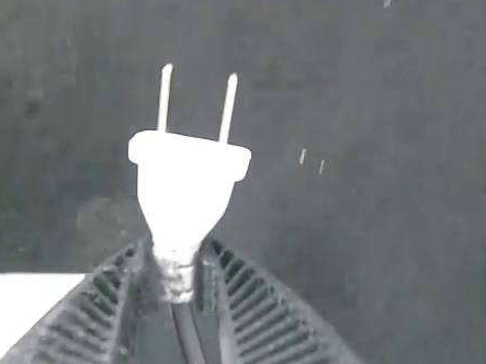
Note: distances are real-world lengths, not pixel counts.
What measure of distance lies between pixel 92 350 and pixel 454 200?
16.9 cm

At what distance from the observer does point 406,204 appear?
20.6 cm

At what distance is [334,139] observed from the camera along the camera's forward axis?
0.682 feet

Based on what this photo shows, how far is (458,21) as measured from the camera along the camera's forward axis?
0.24 m

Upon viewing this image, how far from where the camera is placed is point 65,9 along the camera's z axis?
0.20m

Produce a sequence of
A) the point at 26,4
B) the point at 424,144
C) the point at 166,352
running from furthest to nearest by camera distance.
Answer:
the point at 424,144 > the point at 26,4 > the point at 166,352

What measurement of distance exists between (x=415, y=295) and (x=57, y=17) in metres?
0.18

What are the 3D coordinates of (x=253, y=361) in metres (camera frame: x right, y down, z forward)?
(0.002, 0.032, 0.088)

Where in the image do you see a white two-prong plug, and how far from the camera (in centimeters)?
(188,168), 11.3 centimeters

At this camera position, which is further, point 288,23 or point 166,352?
point 288,23

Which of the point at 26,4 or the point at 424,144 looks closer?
the point at 26,4

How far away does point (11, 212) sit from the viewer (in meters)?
0.17

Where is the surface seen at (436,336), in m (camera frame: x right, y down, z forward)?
(0.072, 0.058, 0.193)

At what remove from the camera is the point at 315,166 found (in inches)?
7.98

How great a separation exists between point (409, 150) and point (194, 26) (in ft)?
0.34

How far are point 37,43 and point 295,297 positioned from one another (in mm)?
149

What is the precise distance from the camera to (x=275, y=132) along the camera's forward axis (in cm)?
20.3

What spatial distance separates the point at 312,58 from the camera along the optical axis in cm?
21.6
